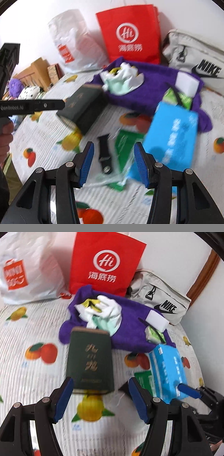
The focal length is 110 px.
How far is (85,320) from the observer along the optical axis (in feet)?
0.90

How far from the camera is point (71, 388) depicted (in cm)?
10.1

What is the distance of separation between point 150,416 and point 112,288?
0.40 meters

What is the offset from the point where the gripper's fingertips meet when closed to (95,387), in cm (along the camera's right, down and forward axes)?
(-1.0, 2.0, 1.9)

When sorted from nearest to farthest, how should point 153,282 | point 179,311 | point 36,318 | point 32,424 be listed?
point 32,424, point 36,318, point 153,282, point 179,311

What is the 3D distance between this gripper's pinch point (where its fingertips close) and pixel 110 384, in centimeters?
3.7

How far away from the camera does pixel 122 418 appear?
0.595 feet

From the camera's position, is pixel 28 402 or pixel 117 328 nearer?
pixel 28 402

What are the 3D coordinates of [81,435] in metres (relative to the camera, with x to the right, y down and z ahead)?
(-0.052, 0.171, 0.136)

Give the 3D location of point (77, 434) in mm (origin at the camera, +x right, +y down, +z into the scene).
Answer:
(-60, 167, 135)

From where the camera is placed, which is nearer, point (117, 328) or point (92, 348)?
point (92, 348)

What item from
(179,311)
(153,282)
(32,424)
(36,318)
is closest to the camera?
(32,424)

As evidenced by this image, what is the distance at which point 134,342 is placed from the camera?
262mm

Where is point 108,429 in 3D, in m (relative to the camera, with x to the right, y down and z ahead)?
(-0.002, 0.169, 0.159)

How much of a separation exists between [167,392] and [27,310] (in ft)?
1.51

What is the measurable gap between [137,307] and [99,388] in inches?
13.93

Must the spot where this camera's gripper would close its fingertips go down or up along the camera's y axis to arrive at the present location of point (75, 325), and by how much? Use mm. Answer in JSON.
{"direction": "up", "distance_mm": 87}

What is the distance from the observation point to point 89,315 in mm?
263

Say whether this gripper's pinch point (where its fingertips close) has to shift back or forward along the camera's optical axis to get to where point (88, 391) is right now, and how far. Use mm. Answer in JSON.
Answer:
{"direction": "forward", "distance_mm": 24}

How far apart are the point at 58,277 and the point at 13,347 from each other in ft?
0.84

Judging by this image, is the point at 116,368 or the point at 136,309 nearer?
the point at 116,368

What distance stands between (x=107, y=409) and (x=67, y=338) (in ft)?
0.57

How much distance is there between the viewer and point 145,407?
0.07 m

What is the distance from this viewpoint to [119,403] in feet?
0.65

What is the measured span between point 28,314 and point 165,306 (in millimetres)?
524

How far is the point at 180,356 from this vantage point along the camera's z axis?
0.37m

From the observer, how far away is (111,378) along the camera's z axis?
0.535ft
